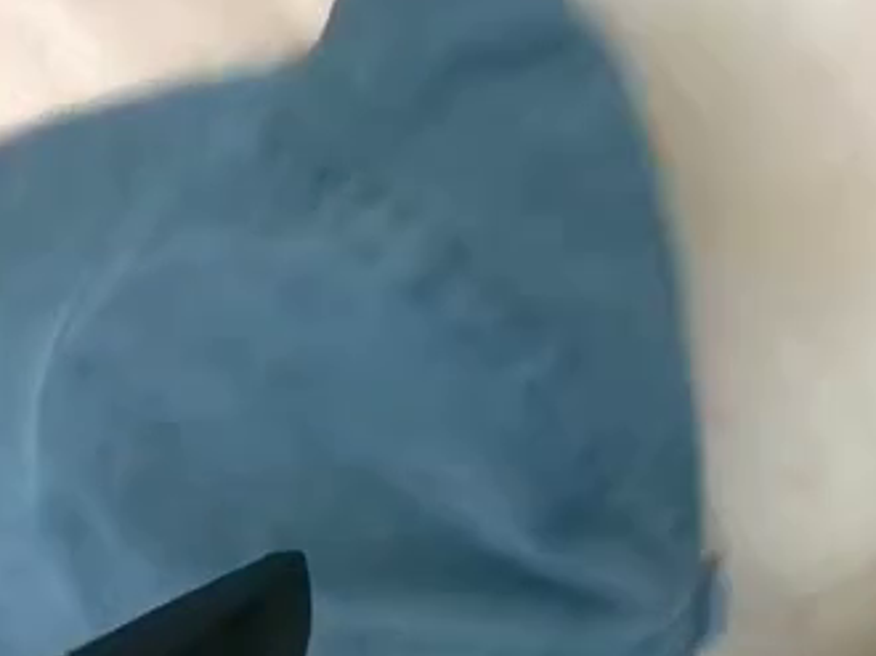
Prompt: How far to the side of the end effector does the grey hat near (264, 317) lie? Use cm.
Response: 6.6 cm to the left

Prompt: If the end effector travels 20 cm straight along where it's pointed, does it stop short of the grey hat near (264, 317)?
Response: no

Prompt: Robot, how far up or down in your own frame do you need to shift to line up with the grey hat near (264, 317)? Use cm.
Response: 1.6 cm up

